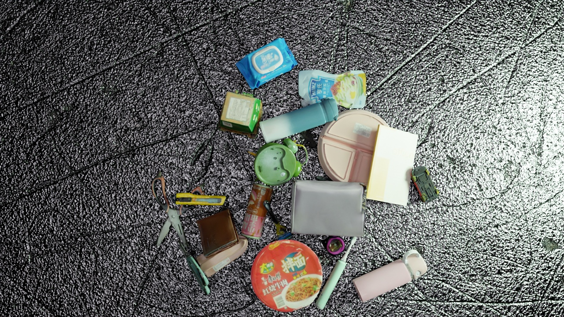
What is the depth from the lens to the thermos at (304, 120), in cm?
112.0
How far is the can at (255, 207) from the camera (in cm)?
111.9
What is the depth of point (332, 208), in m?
1.05
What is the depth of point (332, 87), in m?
1.13
